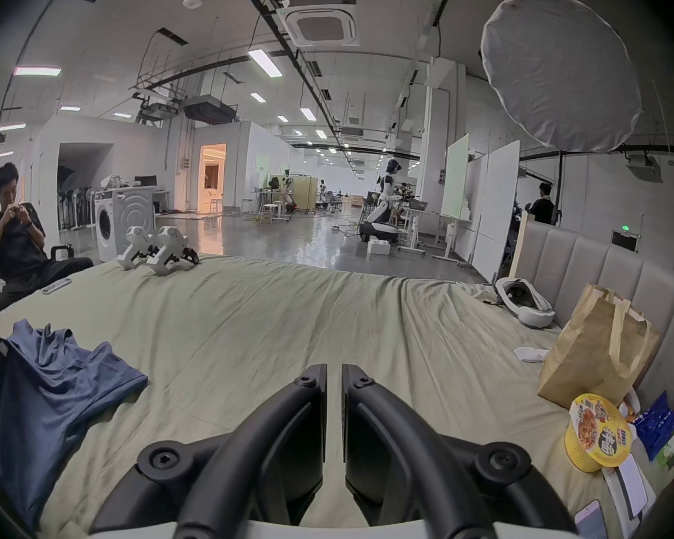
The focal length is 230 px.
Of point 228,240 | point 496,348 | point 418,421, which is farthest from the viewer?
point 228,240

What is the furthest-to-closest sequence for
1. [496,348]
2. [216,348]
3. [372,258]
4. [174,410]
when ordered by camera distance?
[372,258] → [496,348] → [216,348] → [174,410]

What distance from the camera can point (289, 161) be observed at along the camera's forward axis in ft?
22.559

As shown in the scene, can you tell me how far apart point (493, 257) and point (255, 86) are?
24.130 feet

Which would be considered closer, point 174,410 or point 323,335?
point 174,410

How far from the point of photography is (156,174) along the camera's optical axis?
17.805 feet

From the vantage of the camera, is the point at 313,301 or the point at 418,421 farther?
the point at 313,301

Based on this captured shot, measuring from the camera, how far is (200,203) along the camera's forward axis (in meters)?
6.432

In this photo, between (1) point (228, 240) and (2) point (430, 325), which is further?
(1) point (228, 240)

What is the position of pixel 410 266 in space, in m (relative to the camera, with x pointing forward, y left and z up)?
(3.079, -1.002, 0.040)

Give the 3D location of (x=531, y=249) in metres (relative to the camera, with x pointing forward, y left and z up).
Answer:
(0.786, -0.857, 0.092)

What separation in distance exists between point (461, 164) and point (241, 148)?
237.35 inches

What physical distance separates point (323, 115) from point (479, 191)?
5.909 metres

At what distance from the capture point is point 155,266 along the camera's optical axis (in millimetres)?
700

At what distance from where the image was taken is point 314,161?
6.893m

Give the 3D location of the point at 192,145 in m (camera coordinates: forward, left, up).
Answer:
(5.982, 4.750, 4.126)

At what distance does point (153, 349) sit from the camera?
1.171ft

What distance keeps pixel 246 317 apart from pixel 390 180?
12.554ft

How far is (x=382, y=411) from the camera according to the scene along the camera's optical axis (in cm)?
6.8

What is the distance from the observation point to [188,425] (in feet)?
0.777

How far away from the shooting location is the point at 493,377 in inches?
15.37

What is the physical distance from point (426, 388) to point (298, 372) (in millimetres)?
239

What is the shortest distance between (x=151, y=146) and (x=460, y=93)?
29.549 ft
